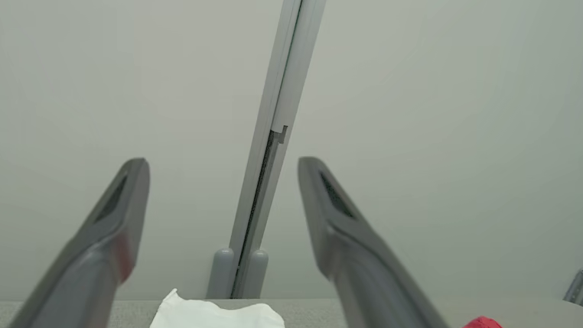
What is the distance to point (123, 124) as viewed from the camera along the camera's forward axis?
0.571m

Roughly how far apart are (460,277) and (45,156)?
3.159 ft

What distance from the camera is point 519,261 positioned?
1055mm

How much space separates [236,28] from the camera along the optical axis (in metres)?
0.582

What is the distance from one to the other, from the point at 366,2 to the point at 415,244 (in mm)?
542

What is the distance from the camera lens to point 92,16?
0.497 metres

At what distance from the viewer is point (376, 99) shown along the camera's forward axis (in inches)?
28.65

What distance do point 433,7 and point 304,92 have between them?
276mm

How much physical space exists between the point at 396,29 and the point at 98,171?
57.2 cm

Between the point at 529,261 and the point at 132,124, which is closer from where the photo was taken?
the point at 132,124

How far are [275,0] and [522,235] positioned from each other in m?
0.848

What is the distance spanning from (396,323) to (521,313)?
0.622 metres

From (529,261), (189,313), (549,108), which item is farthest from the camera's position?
(529,261)

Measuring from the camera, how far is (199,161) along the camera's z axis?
0.645 meters

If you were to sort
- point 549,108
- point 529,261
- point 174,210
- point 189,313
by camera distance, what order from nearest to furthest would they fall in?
1. point 189,313
2. point 174,210
3. point 549,108
4. point 529,261

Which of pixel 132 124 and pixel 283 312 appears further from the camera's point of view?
pixel 132 124

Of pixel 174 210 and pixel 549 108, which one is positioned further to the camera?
pixel 549 108

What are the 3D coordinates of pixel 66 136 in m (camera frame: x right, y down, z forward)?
(-0.352, -0.042, 0.545)

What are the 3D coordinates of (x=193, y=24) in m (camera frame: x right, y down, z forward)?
(-0.150, -0.216, 0.554)

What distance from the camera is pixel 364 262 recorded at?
0.076 metres

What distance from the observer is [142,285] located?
69.6 centimetres

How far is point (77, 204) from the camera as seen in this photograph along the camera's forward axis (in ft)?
1.943

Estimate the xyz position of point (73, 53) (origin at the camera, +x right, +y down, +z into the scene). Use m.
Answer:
(-0.320, -0.163, 0.505)
